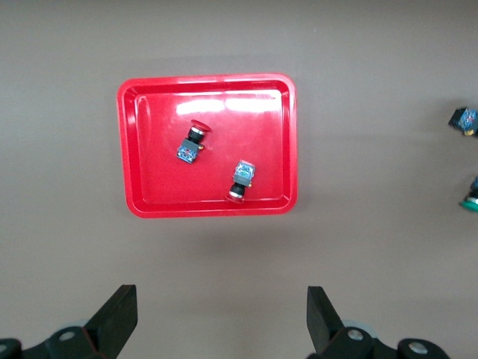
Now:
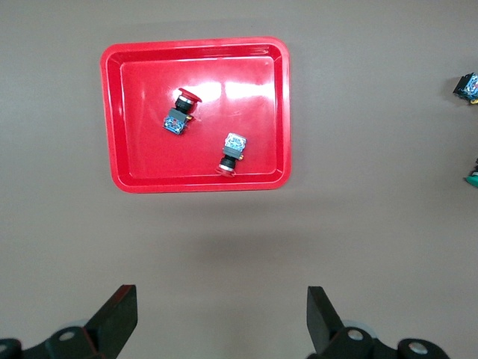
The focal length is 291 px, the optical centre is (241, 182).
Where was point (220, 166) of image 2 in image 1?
[230, 193]
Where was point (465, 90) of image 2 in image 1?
[459, 122]
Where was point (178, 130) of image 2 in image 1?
[190, 159]
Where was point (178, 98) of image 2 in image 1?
[191, 129]
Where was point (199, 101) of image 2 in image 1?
[210, 131]
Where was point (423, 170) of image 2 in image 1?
[421, 196]
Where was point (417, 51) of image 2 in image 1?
[415, 86]
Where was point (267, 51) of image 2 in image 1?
[275, 85]
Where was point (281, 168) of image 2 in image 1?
[287, 195]
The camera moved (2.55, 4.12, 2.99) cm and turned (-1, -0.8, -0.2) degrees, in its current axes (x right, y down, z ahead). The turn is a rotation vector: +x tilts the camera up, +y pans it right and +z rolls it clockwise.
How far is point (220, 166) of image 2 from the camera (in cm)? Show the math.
In image 1: (230, 193)
Lens distortion: small
Corrected for the turn = (230, 193) rotated by (1, 0.8, 0.2) degrees = (234, 188)
Parallax in y = 188 - 166 = 22 px
Pixels from centre = 188 - 182 = 6 px
Depth = (focal length * move down - pixels from centre * move ahead) / parallax = (291 * 4.12 - 6 * 2.99) / 22 = (1198.92 - 17.94) / 22 = 1180.98 / 22 = 53.7 cm
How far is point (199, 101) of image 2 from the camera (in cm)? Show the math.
In image 1: (210, 131)
Lens distortion: small
Corrected for the turn = (210, 131) rotated by (1, 0.8, 0.2) degrees = (214, 126)
Parallax in y = 126 - 101 = 25 px
Pixels from centre = 126 - 182 = -56 px
Depth = (focal length * move down - pixels from centre * move ahead) / parallax = (291 * 4.12 - (-56) * 2.99) / 25 = (1198.92 - (-167.44)) / 25 = 1366.36 / 25 = 54.7 cm
